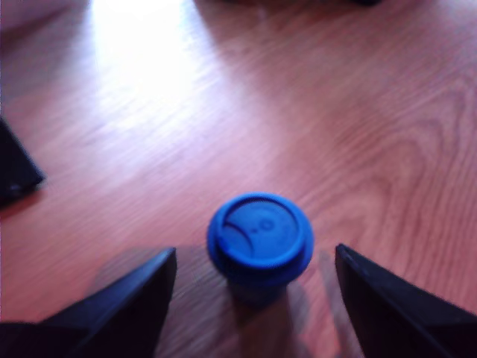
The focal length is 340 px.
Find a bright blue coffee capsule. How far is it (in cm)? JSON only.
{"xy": [261, 239], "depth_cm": 10.9}
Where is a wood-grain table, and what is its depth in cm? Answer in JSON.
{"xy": [313, 112], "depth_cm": 21.5}
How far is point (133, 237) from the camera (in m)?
0.157
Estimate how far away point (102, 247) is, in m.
0.153
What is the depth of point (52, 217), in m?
0.164
